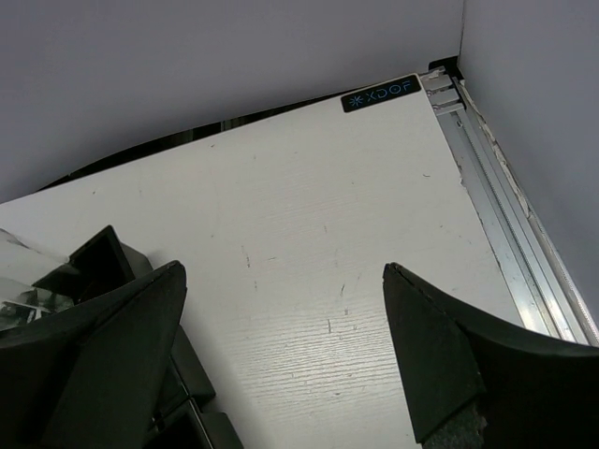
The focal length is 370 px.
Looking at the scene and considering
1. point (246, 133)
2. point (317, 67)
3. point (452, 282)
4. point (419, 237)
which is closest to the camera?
point (452, 282)

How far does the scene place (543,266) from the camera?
0.387 metres

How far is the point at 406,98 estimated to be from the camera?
1.655 feet

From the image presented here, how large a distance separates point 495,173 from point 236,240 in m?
0.336

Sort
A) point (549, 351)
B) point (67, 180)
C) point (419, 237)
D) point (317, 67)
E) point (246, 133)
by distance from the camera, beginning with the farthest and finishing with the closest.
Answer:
point (67, 180), point (246, 133), point (317, 67), point (419, 237), point (549, 351)

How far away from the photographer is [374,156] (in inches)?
18.85

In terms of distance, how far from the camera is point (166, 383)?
0.344 metres

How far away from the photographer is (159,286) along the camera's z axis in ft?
0.400

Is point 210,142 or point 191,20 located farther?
point 210,142

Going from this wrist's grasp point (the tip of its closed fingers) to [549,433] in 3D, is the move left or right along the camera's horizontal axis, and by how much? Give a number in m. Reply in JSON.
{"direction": "right", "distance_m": 0.045}

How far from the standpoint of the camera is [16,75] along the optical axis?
19.39 inches

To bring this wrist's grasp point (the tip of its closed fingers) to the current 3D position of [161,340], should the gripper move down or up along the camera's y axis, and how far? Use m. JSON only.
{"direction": "down", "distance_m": 0.021}

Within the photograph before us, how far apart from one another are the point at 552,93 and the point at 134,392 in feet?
1.313

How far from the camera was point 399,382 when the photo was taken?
1.179ft

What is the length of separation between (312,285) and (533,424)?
371 millimetres

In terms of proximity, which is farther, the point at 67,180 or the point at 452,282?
the point at 67,180

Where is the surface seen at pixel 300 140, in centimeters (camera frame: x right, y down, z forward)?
(0.2, -12.8, 52.4)

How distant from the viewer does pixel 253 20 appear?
45.4 centimetres

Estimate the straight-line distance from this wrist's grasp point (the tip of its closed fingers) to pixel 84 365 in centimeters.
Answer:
8.2

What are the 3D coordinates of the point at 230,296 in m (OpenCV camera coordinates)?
(-0.085, 0.082, 0.451)

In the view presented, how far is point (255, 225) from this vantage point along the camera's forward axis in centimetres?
48.5

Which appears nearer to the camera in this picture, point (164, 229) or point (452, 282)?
point (452, 282)

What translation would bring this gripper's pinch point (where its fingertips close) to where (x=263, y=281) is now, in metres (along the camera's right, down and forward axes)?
(-0.038, 0.046, 0.298)

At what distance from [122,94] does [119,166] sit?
0.122m

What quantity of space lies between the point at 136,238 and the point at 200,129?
8.37 inches

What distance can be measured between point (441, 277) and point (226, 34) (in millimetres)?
398

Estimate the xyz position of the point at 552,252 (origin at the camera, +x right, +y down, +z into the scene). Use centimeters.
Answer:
(27.4, 2.4, 39.3)
